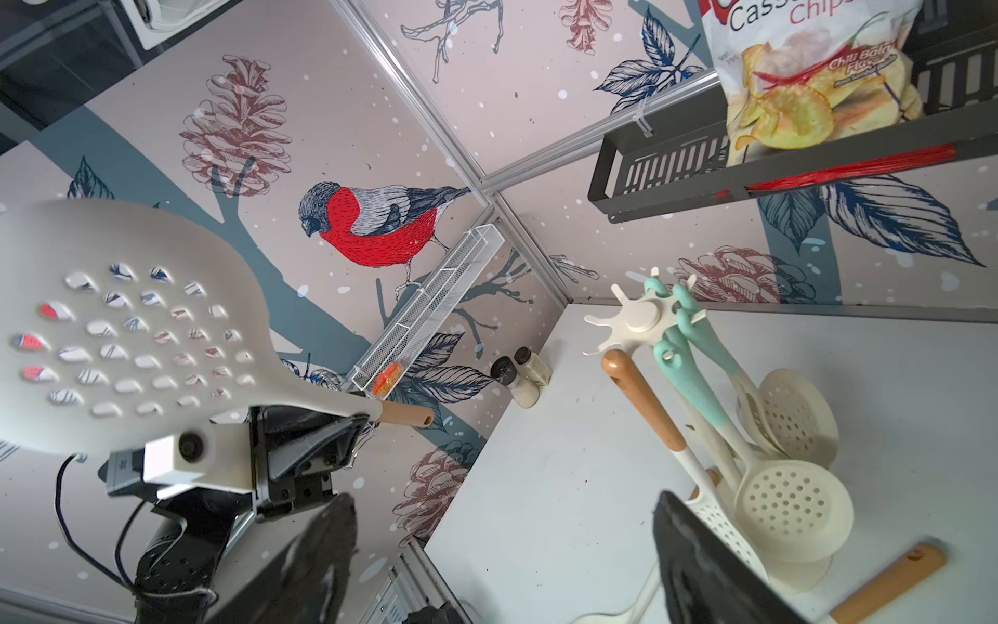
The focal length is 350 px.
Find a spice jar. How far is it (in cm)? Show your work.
Position in the image: (524, 391)
Endpoints: (494, 362), (535, 402)
Span in pixels = sqrt((535 - 494)**2 + (402 - 362)**2) = 57 px
Real span ~ 14.3 cm
Depth = focal length * real span / span in pixels = 350 * 14.3 / 57 = 87.8 cm
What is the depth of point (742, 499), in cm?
36.8
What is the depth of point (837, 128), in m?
0.318
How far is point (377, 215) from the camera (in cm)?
78.7
